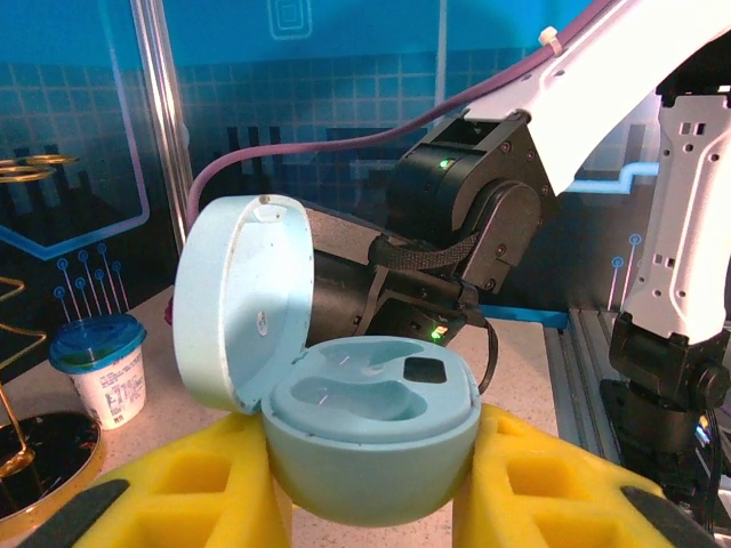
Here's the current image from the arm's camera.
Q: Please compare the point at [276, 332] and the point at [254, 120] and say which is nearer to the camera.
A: The point at [276, 332]
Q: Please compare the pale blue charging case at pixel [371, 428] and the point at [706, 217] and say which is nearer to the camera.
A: The pale blue charging case at pixel [371, 428]
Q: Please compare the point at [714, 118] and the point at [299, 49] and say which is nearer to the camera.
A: The point at [714, 118]
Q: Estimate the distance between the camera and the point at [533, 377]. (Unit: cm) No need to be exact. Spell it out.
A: Fifty-seven centimetres
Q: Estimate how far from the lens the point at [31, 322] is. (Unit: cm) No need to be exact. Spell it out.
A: Sixty-three centimetres
